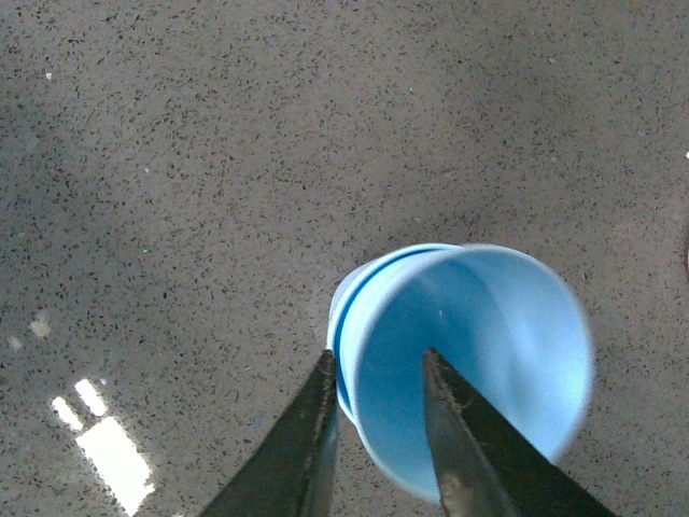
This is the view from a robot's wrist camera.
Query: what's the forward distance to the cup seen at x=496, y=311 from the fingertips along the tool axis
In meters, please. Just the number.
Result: 0.046
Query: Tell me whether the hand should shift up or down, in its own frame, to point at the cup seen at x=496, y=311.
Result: down
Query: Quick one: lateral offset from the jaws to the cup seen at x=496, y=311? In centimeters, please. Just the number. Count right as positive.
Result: +4.5
